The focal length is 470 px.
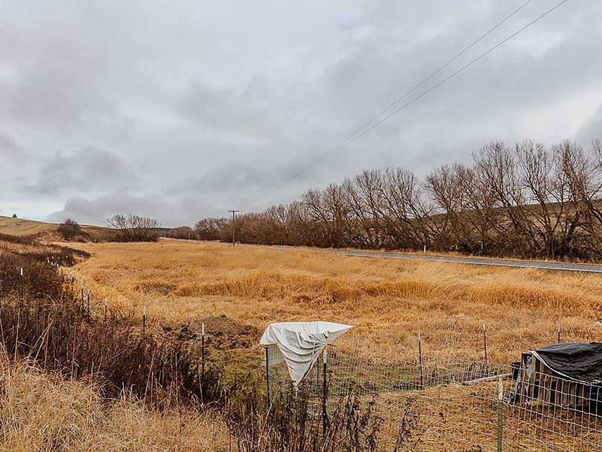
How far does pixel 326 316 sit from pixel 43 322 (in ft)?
32.2

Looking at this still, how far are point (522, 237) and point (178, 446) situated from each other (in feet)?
129

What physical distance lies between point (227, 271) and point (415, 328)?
15.4 m

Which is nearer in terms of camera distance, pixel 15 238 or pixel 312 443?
pixel 312 443

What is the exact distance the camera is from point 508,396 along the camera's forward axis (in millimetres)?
7564

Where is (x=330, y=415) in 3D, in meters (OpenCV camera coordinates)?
(0.42, 2.64, 6.31)

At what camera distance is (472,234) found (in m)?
43.2

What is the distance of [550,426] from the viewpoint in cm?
669

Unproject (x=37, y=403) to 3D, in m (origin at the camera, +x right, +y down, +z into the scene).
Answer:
(-2.50, 1.71, 4.55)

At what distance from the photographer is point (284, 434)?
4.35 metres

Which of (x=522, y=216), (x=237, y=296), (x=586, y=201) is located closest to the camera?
(x=237, y=296)

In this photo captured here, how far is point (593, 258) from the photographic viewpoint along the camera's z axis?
32529 mm

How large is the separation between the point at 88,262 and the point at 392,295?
26.3 m

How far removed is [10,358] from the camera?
5962 millimetres

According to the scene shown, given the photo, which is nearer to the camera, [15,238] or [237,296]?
[237,296]

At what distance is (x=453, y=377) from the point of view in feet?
30.4

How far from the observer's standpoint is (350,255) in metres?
40.7

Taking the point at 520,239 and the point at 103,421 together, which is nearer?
the point at 103,421

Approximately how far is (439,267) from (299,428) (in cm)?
2391

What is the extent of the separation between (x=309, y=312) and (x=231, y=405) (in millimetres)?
11436

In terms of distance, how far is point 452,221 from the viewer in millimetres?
46274

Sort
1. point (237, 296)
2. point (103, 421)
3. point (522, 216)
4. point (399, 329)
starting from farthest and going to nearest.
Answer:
point (522, 216)
point (237, 296)
point (399, 329)
point (103, 421)

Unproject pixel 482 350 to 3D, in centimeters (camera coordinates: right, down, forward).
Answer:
(467, 323, 1156)
